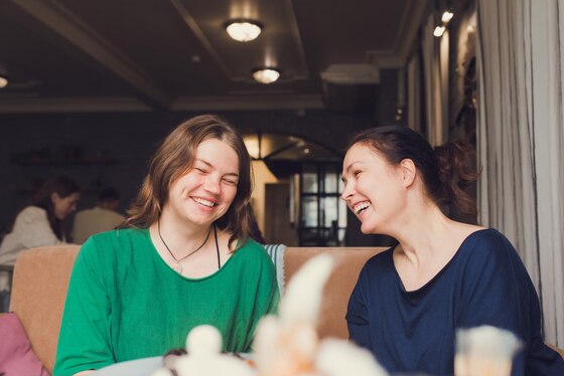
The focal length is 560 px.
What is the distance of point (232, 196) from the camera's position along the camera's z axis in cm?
160

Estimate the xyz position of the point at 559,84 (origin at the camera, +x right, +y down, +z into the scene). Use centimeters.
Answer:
(80, -30, 159)

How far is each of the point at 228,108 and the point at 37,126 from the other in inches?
115

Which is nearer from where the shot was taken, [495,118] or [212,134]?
[212,134]

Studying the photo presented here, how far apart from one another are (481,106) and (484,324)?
1.56 metres

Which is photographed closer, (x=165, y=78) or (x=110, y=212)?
(x=110, y=212)

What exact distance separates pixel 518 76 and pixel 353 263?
3.00 feet

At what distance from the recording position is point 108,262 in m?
1.54

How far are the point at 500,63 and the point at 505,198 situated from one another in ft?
1.83

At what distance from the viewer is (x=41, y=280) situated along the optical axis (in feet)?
6.92

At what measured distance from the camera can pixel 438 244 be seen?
143 centimetres

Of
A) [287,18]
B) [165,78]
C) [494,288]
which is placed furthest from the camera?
[165,78]

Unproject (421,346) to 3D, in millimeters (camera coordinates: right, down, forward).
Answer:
(338, 384, 1345)

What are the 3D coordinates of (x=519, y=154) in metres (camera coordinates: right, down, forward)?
(0.85, -0.12, 1.99)

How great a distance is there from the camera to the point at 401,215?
146cm

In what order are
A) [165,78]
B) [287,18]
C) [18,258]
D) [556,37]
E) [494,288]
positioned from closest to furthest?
[494,288] → [556,37] → [18,258] → [287,18] → [165,78]

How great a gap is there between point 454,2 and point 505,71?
5.55ft

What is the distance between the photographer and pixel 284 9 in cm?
491

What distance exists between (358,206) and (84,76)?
643 centimetres

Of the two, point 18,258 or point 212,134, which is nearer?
point 212,134

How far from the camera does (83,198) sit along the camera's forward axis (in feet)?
27.6

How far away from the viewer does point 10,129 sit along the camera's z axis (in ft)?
28.1

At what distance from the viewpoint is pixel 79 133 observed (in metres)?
8.51
